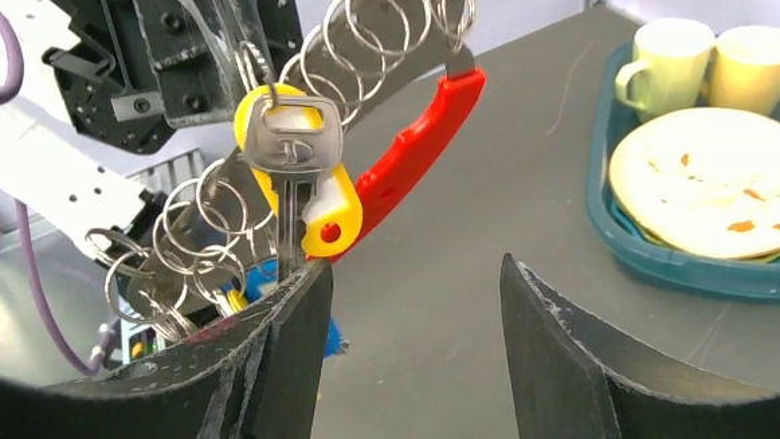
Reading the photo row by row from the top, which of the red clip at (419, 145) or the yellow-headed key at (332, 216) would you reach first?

the red clip

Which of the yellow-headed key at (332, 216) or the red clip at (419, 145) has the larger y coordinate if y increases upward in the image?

the red clip

